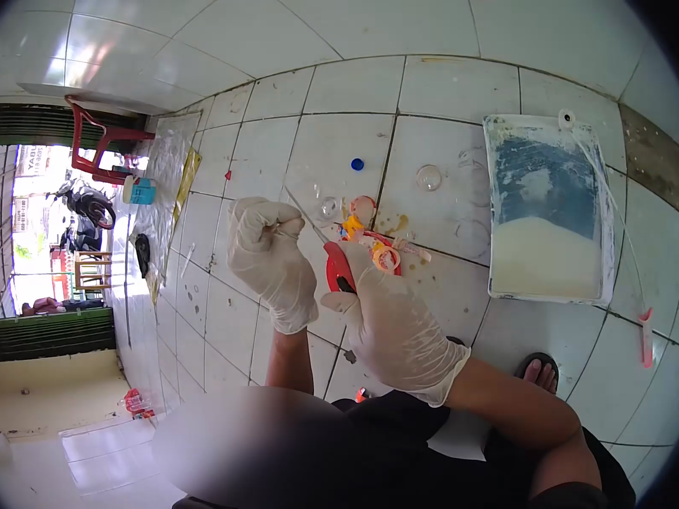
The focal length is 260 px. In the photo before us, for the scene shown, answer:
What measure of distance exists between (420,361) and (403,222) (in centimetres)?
42.0

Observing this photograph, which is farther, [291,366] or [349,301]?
[291,366]

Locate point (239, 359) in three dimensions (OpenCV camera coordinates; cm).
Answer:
(-37.3, 39.7, 87.9)

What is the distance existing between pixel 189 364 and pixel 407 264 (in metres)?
1.187

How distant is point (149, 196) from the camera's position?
126.4 centimetres

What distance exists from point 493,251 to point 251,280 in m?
0.393

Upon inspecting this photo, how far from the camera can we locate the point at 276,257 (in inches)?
8.80

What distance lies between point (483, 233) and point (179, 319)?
133.4 centimetres

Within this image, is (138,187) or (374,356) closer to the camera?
(374,356)

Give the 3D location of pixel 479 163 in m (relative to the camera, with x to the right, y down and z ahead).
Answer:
(0.306, -0.196, 0.484)

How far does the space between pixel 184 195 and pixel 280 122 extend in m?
0.652

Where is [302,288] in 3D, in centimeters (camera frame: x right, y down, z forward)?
(-3.3, 3.1, 23.5)

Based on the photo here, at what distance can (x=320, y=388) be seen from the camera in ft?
2.193

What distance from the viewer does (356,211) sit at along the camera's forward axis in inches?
24.46

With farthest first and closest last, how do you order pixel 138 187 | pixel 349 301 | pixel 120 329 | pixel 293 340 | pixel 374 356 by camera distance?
pixel 120 329, pixel 138 187, pixel 293 340, pixel 349 301, pixel 374 356

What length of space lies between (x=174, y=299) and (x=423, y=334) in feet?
4.375

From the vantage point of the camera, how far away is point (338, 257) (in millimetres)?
228

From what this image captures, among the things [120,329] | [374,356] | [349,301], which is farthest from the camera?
[120,329]

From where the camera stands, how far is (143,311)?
145.9 centimetres

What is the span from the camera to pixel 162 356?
131.9 centimetres

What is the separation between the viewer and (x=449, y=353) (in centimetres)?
19.7

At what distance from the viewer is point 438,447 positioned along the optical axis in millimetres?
424
